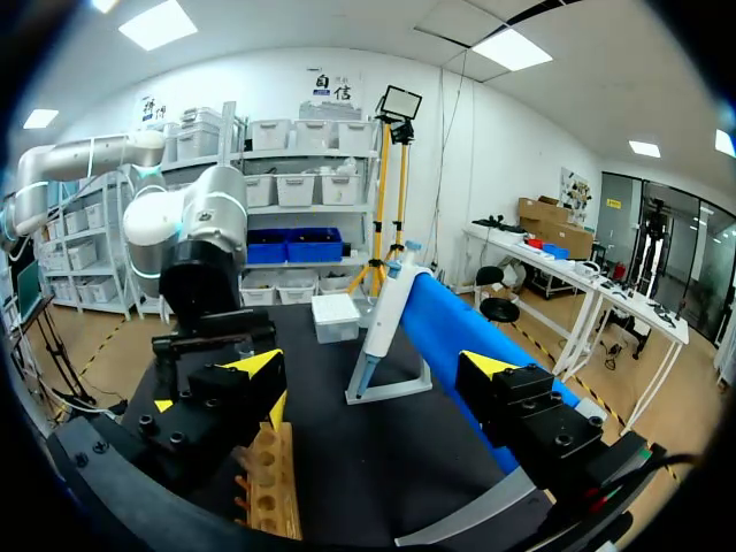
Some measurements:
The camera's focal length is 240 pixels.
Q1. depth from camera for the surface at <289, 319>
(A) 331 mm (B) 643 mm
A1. (B) 643 mm

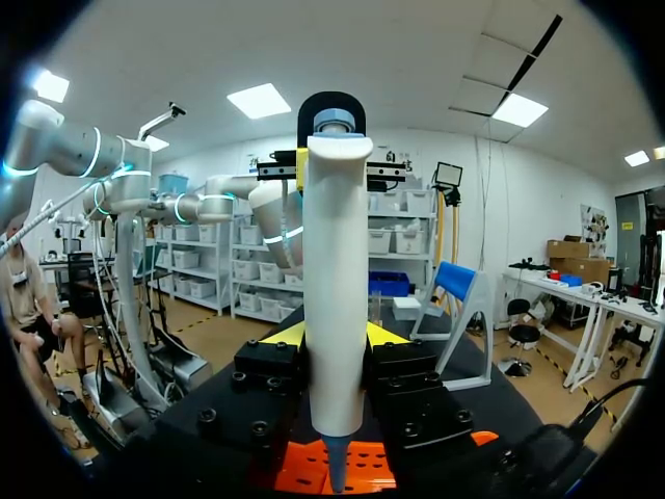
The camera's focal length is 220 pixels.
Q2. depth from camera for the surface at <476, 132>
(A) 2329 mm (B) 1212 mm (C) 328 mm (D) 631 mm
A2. (A) 2329 mm

